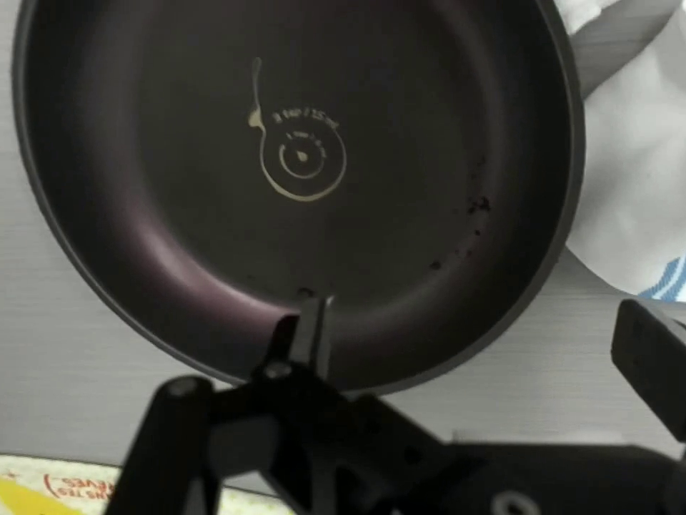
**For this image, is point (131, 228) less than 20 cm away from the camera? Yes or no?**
no

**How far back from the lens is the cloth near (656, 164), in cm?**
about 30.2 cm

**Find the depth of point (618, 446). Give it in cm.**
about 9.4 cm

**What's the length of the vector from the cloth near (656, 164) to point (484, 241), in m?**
about 0.109 m

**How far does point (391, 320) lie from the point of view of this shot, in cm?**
about 36.3 cm

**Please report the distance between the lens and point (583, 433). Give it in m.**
about 0.400 m

